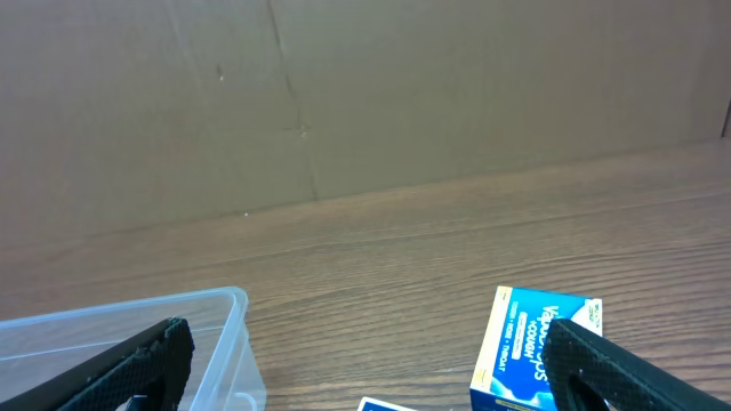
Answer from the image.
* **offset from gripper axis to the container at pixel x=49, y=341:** 25.4 centimeters left; 15.4 centimeters down
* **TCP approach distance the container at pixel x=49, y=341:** 15.0 centimeters
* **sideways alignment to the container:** 25.4 centimeters left
